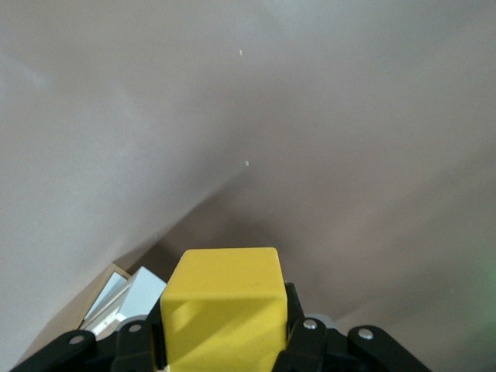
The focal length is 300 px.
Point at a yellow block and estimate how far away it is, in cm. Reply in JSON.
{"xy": [225, 301], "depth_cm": 12.6}
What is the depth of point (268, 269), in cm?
14.8
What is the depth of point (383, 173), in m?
0.45
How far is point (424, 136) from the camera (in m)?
0.42
